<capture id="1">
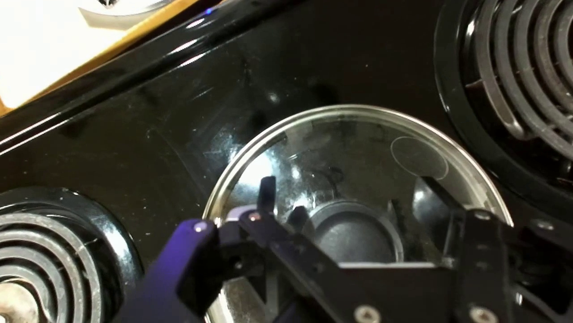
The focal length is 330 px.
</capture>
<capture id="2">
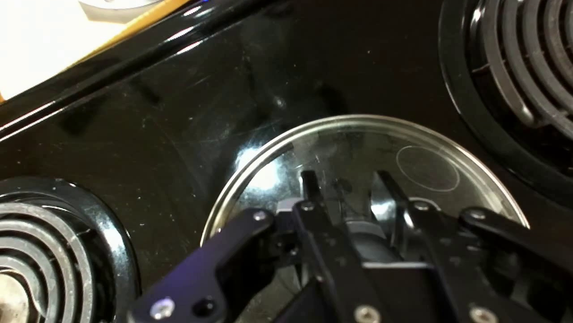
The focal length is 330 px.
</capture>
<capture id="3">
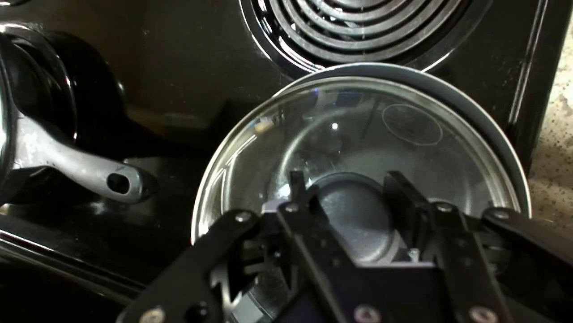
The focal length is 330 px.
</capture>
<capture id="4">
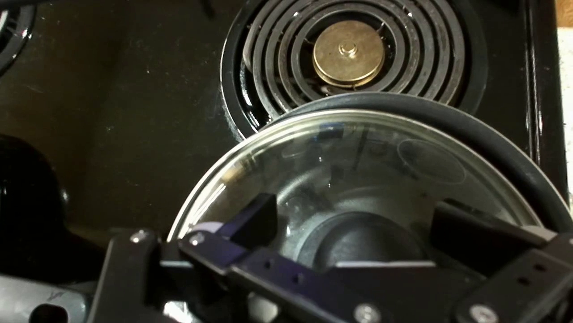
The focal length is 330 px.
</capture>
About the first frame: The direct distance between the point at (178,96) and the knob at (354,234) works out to 0.162 m.
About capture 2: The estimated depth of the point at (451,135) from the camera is 0.207 m.
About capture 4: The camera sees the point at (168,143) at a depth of 0.306 m.
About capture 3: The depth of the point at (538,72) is 0.257 m.
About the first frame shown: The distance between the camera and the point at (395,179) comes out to 0.212 m.
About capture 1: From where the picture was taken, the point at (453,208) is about 0.130 m away.
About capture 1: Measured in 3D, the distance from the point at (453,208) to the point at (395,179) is 0.082 m.
